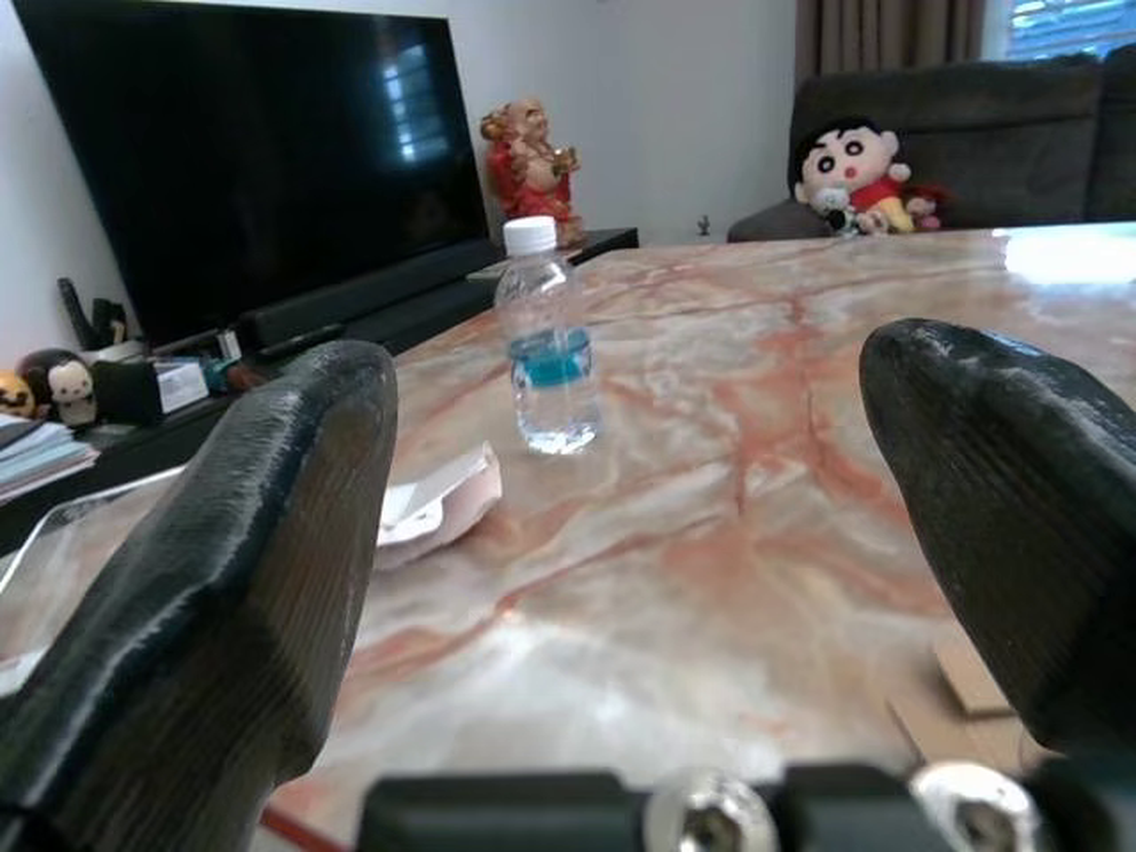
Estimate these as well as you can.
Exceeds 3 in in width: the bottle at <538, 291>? No.
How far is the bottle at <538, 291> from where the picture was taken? About 0.413 m.
